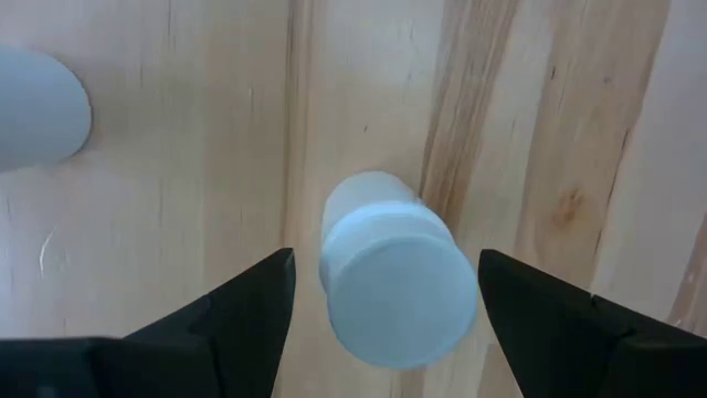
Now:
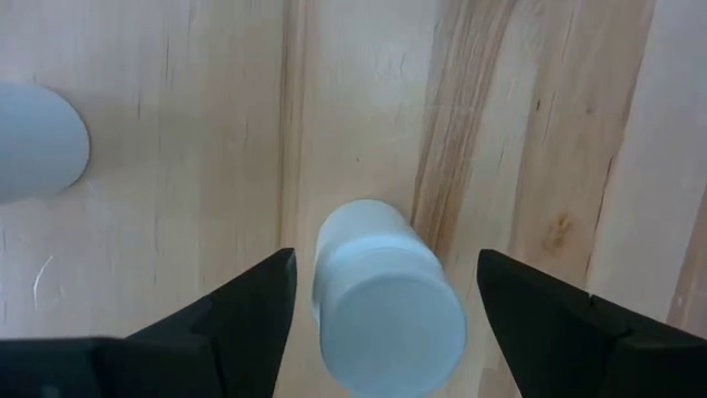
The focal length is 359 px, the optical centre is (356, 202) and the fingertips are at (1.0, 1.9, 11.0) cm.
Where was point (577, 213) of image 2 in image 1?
[589, 188]
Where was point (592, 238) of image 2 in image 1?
[604, 213]
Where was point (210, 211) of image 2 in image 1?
[215, 184]
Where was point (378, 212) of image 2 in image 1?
[386, 182]
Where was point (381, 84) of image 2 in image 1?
[390, 53]
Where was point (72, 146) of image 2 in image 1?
[73, 114]
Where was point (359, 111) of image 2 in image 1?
[367, 80]
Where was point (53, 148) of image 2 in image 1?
[54, 114]
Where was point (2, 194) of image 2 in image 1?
[3, 158]
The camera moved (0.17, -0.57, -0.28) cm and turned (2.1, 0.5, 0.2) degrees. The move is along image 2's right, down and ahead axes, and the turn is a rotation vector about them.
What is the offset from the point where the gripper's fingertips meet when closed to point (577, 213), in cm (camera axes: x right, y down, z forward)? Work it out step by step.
Match in image 1: (589, 188)
Lens distortion: small
Without the rotation = (589, 188) rotated by (-2.1, -0.5, -0.2) degrees = (584, 200)
Shift in y = 200 − 213 = -13 px
Pixels from centre = 200 − 202 = -2 px
Depth = (focal length × move down − pixels from centre × move ahead) / shift = (359 × (-0.57) − (-2) × (-0.28)) / (-13) = (-204.63 − 0.56) / (-13) = -205.19 / (-13) = 15.8 cm
Right of the camera = (x − centre x) × depth / focal length = (577 − 356) × 15.8 / 359 = 9.7 cm
Down from the camera = (y − centre y) × depth / focal length = (213 − 202) × 15.8 / 359 = 0.5 cm
Offset = (right, down, depth) − fingertips = (9.7, 0.5, 15.8) − (1.0, 1.9, 11.0) = (8.7, -1.4, 4.8) cm
Between the fingers? no
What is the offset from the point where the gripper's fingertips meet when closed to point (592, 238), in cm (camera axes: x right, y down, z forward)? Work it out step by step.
Match in image 1: (604, 213)
Lens distortion: small
Without the rotation = (604, 213) rotated by (-2.1, -0.5, -0.2) degrees = (600, 225)
Shift in y = 225 − 238 = -13 px
Pixels from centre = 225 − 202 = 23 px
Depth = (focal length × move down − pixels from centre × move ahead) / shift = (359 × (-0.57) − 23 × (-0.28)) / (-13) = (-204.63 − (-6.44)) / (-13) = -198.19 / (-13) = 15.2 cm
Right of the camera ≈ 10.1 cm
Down from the camera ≈ 1.6 cm
Offset = (right, down, depth) − fingertips = (10.1, 1.6, 15.2) − (1.0, 1.9, 11.0) = (9.1, -0.3, 4.2) cm
Between the fingers? no
